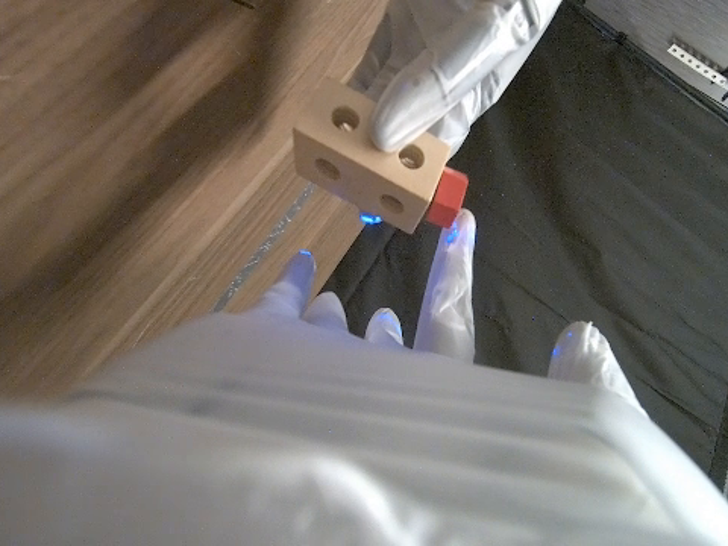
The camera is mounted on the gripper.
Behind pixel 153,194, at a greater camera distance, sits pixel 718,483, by 31.3 cm.
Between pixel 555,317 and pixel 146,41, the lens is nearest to pixel 146,41.
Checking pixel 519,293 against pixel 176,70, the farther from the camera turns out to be pixel 519,293.
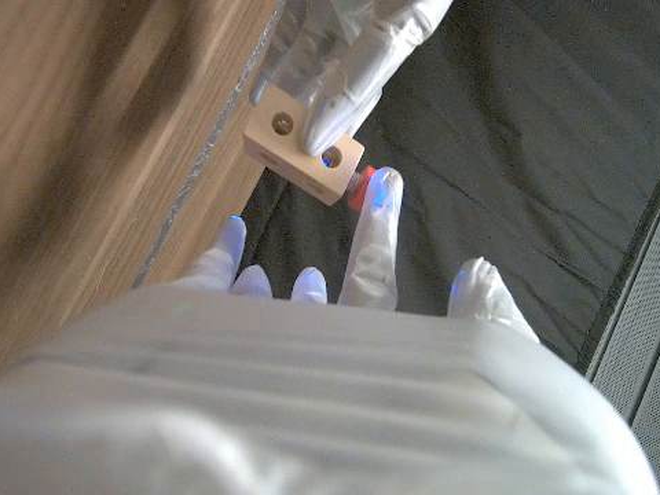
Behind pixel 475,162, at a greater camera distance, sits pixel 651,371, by 47.0 cm.
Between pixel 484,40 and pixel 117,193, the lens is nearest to pixel 117,193.
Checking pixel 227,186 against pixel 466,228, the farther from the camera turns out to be pixel 466,228.
